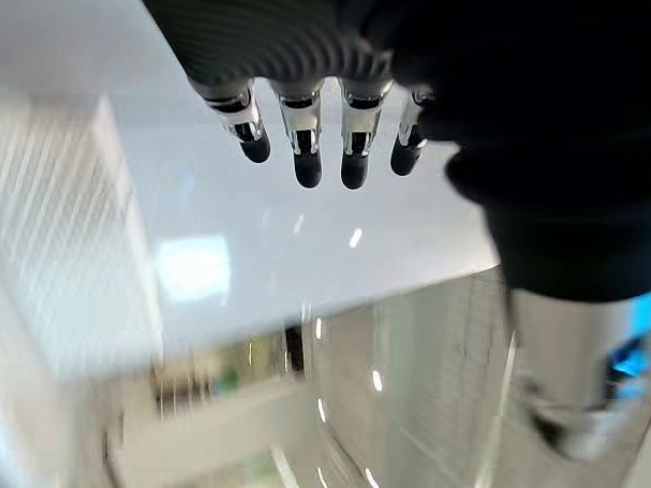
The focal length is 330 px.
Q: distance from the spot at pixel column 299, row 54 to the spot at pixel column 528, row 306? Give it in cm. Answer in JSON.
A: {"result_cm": 7.1}
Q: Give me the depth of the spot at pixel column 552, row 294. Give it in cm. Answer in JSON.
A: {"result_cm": 6.3}
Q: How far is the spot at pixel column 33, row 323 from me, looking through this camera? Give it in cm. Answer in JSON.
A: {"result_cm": 43.5}
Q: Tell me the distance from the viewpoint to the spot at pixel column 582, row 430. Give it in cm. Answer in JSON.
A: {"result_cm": 6.9}
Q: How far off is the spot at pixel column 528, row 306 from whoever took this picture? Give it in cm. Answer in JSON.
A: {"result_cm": 6.8}
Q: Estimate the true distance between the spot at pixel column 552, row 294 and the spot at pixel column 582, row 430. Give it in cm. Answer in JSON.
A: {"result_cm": 3.4}
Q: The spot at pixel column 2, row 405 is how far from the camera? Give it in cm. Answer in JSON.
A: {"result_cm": 31.4}
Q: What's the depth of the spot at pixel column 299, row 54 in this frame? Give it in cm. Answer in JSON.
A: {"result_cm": 7.3}
